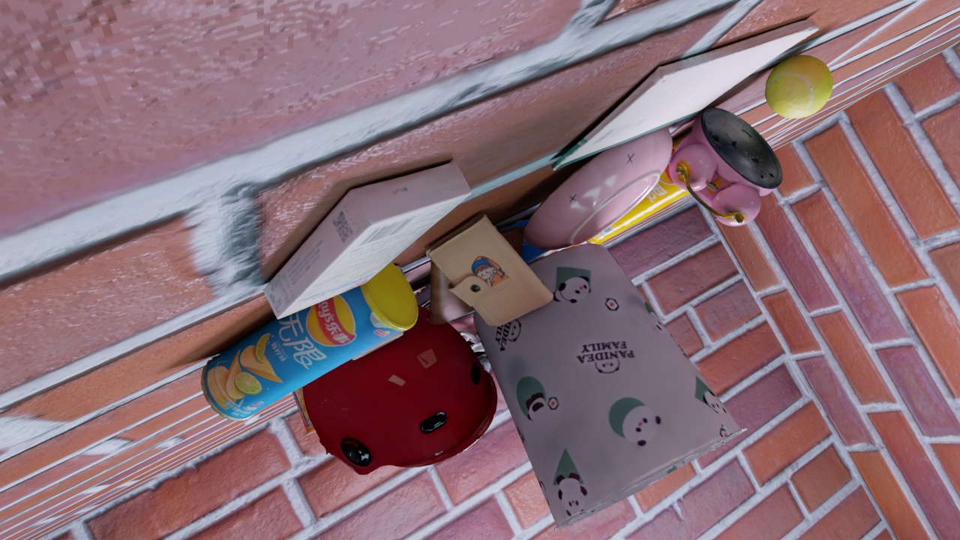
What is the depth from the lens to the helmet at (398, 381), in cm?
80.0
